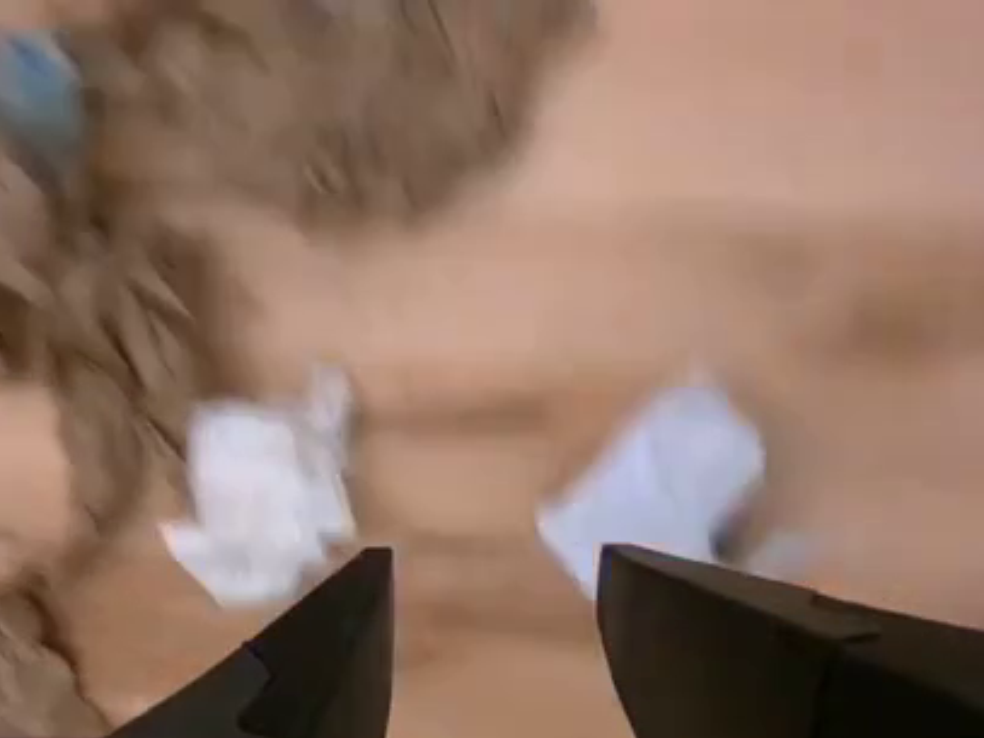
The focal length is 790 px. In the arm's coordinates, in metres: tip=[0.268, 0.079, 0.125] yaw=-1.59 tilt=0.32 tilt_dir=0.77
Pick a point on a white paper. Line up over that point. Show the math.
White paper: at (259, 533)
Where the gripper would land: (559, 443)
Gap right in the image: about -0.090 m
Gap up in the image: about -0.029 m
Image right, in the arm's axes = (cos(yaw), sin(yaw)) = (cos(-1.59), sin(-1.59)) = (-0.019, -1.000)
Image up, in the arm's axes = (-sin(yaw), cos(yaw)) = (1.000, -0.019)
Move = gap right * image right + gap up * image up = -0.090 * (-0.019, -1.000) + (-0.029) * (1.000, -0.019) = (-0.027, 0.091) m
Target = tip + move = (0.268, 0.079) + (-0.027, 0.091) = (0.241, 0.170) m
Distance to move = sqrt((-0.027)^2 + 0.091^2) = 0.095 m
Lined up before the move (within 0.02 m)? 0.095 >= 0.02, so no
